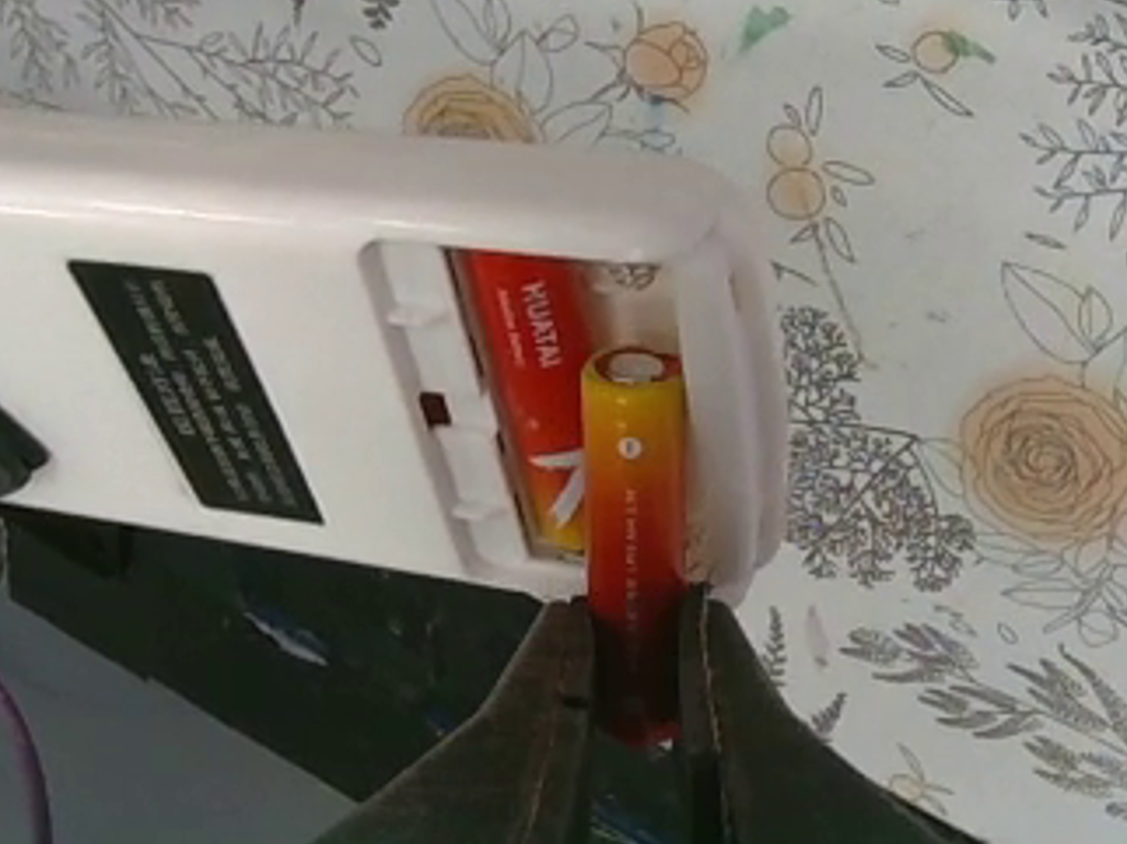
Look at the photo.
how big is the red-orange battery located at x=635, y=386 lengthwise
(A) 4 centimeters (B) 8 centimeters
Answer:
(A) 4 centimeters
